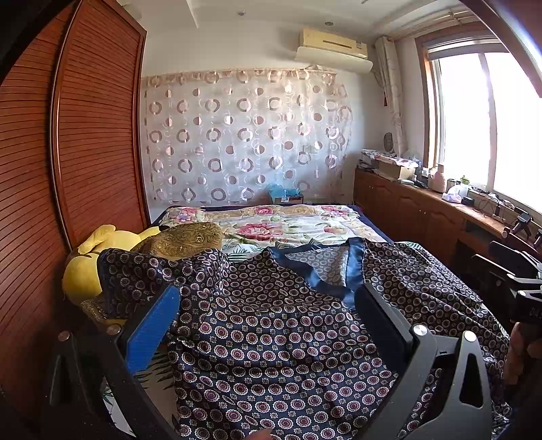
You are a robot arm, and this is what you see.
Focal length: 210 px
Need the farther of the gold patterned pillow and the spot at column 344, row 327 from the camera.
gold patterned pillow

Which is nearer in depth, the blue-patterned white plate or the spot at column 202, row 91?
not in this picture

Depth comparison between the spot at column 226, row 346 and the spot at column 284, row 338: which is farther?
spot at column 284, row 338

I need to know: is the spot at column 153, row 259 over 50 cm from the camera?
no

